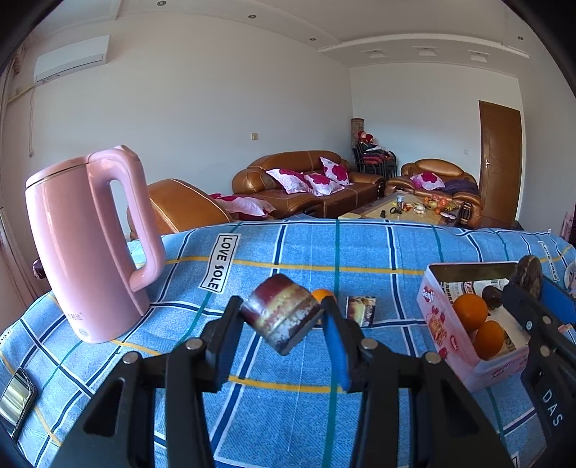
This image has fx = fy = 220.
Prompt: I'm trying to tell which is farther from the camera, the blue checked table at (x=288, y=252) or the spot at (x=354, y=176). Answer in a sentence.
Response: The spot at (x=354, y=176) is the more distant one.

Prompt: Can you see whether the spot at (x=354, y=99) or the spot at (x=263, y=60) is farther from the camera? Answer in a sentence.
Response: The farther one is the spot at (x=354, y=99).

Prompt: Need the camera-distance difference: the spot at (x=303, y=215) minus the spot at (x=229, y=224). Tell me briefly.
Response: About 1.17 m.

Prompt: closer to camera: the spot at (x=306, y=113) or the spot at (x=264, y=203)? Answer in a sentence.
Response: The spot at (x=264, y=203) is closest.

